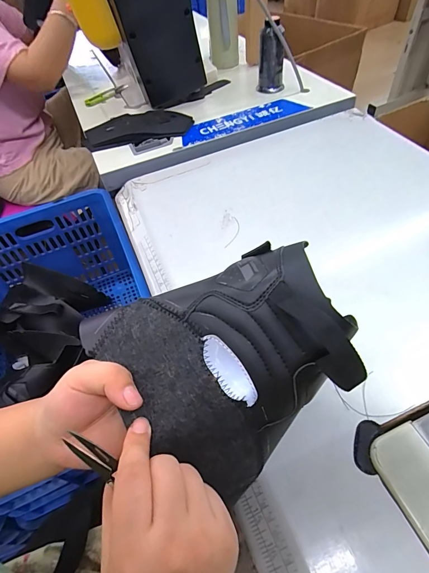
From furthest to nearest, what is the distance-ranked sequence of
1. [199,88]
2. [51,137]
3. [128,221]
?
[51,137] → [199,88] → [128,221]

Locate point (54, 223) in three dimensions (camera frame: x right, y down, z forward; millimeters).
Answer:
(-413, -162, 845)

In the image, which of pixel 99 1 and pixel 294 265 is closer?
pixel 294 265

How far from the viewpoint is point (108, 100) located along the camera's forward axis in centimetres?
77.8

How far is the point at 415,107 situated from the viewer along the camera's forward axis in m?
0.887

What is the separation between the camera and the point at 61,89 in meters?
1.111

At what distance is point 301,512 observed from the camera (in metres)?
0.272

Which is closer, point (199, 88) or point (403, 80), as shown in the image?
point (199, 88)

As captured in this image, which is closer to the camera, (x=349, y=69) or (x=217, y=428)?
(x=217, y=428)

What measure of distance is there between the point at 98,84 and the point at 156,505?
0.958 meters

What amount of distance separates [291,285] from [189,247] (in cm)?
28.3

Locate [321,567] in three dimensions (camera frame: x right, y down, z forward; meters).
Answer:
(0.081, 0.213, 0.249)

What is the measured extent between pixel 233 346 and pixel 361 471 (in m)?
0.179

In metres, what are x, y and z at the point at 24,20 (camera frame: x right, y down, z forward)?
(-0.531, -0.741, 0.915)

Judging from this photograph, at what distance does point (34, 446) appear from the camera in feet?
0.798

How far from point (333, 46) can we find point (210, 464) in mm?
1602

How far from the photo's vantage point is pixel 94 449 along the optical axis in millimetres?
201

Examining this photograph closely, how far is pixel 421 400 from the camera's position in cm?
31.7

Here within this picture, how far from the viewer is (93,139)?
649 millimetres

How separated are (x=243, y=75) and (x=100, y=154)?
457mm

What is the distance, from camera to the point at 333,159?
58.7cm

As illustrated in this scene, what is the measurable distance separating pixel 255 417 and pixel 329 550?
0.450 ft

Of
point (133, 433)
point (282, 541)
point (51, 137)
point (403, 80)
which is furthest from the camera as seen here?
point (403, 80)
